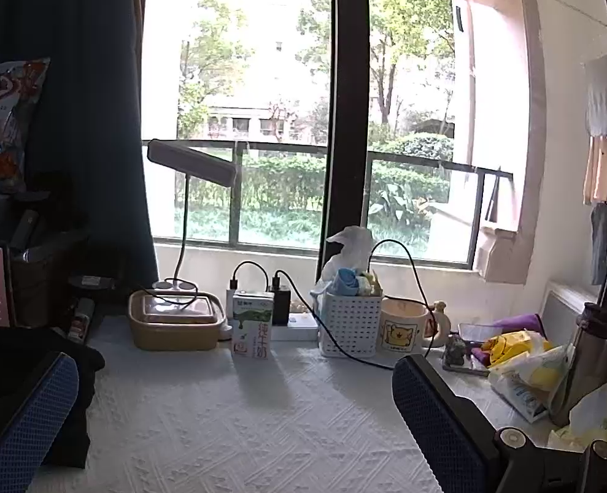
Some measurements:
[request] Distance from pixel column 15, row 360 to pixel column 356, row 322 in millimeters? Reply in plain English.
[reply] Straight-line distance, pixel column 356, row 322 to pixel column 15, row 360: 542mm.
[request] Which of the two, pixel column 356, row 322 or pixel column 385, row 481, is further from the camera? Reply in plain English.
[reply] In this photo, of pixel column 356, row 322 and pixel column 385, row 481, the more distant one is pixel column 356, row 322.
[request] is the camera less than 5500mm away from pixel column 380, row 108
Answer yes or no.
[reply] Yes
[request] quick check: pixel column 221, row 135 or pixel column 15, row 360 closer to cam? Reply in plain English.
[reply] Out of pixel column 221, row 135 and pixel column 15, row 360, closest to the camera is pixel column 15, row 360.
